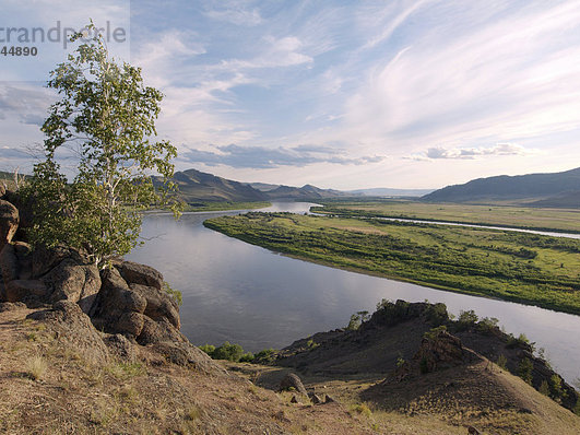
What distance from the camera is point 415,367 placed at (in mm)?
22998

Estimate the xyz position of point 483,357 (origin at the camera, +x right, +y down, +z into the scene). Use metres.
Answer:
(12.96, 9.42, 22.09)

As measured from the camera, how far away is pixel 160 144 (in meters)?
15.9

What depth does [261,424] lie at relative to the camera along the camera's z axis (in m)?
9.97

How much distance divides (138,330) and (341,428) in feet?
30.3

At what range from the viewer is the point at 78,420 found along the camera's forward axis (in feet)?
22.5

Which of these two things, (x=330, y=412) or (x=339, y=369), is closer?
(x=330, y=412)

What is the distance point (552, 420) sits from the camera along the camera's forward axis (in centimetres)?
1697

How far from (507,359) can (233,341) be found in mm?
25510

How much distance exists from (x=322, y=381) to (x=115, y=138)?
21306mm

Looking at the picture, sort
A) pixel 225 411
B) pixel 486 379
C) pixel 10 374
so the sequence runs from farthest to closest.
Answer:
pixel 486 379 > pixel 225 411 > pixel 10 374

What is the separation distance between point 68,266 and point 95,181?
3999 mm

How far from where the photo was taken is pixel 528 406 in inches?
691

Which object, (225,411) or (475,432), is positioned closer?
(225,411)

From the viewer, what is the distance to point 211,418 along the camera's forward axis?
359 inches

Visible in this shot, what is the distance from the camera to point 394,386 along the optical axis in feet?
71.7

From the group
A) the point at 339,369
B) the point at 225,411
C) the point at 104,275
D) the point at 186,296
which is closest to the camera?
the point at 225,411

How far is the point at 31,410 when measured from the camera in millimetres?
6652

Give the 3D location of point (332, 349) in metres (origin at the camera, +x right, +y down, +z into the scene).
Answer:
(4.14, 12.78, 32.08)

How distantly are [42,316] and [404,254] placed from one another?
73869 millimetres

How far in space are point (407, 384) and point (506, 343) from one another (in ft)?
32.3

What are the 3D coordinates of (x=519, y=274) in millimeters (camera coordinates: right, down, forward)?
(42337, 10608, 60756)

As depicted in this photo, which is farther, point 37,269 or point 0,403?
point 37,269
